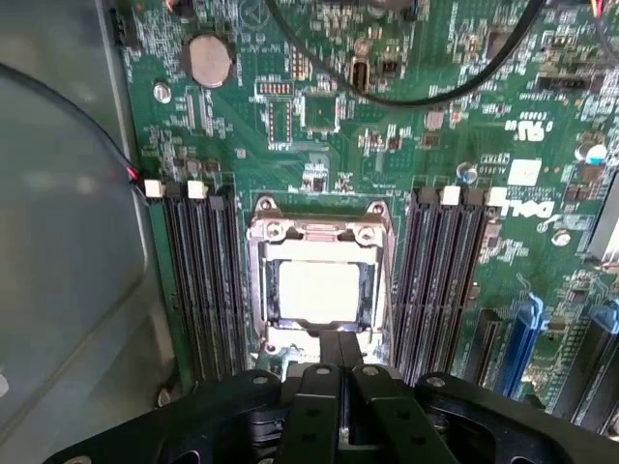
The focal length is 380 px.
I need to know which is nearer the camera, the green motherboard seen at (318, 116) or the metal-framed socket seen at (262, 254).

the green motherboard

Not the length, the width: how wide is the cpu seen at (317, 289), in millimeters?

roughly 43mm

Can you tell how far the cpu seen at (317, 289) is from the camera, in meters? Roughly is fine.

roughly 0.21m

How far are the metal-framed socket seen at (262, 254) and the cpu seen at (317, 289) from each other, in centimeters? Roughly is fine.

roughly 4cm

